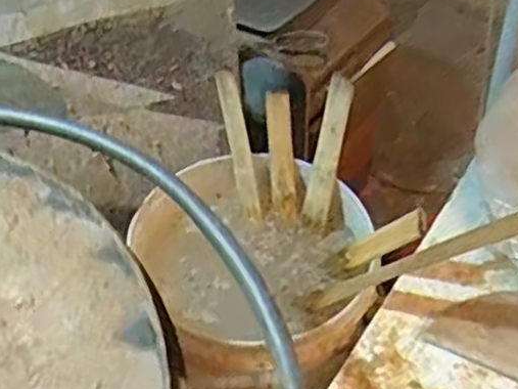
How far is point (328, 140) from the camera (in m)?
0.883
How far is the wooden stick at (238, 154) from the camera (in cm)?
92.3
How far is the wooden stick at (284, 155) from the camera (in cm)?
92.4
